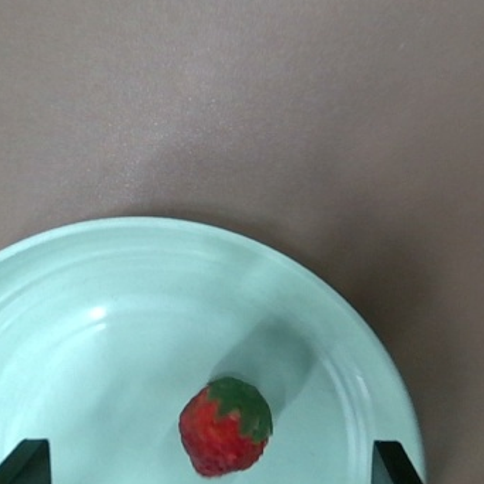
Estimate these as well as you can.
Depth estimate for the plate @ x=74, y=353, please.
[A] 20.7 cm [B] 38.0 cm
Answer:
[A]
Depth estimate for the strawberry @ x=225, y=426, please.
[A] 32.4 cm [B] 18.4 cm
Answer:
[B]
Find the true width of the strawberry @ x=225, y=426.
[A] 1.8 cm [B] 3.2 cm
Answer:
[B]
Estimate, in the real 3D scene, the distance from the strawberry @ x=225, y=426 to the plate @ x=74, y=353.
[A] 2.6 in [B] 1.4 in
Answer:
[A]
